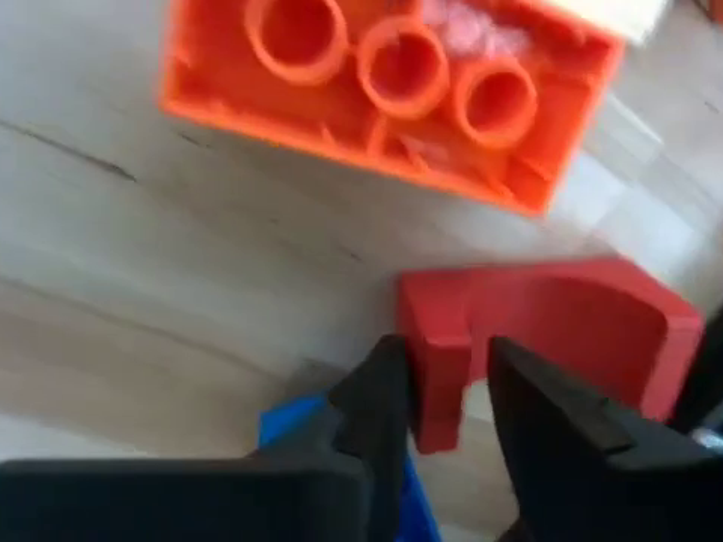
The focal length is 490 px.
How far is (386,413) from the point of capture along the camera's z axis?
0.241 feet

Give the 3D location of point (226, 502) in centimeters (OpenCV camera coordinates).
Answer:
(-1.0, 1.7, 3.7)

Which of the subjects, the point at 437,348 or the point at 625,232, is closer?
the point at 437,348

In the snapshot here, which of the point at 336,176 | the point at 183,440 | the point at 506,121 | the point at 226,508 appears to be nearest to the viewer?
the point at 226,508

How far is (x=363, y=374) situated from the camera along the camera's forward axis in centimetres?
8.6

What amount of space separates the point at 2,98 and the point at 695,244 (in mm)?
161

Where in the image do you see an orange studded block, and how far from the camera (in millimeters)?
(386, 91), 82 millimeters

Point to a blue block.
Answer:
(294,422)

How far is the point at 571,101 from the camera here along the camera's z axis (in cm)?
8.5

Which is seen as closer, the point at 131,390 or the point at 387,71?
the point at 387,71

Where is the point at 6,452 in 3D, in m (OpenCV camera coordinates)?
(-0.086, 0.044, 0.127)

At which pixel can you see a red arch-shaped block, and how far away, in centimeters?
[565, 339], 11.7 centimeters

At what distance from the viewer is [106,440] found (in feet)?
0.426

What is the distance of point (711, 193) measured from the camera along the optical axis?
0.395ft

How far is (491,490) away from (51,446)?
0.130 m

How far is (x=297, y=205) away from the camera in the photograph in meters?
0.108

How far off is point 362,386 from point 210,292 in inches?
1.97

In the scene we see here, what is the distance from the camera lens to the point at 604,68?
81 millimetres

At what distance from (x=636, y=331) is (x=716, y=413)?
0.053m

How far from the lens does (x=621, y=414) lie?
66 millimetres
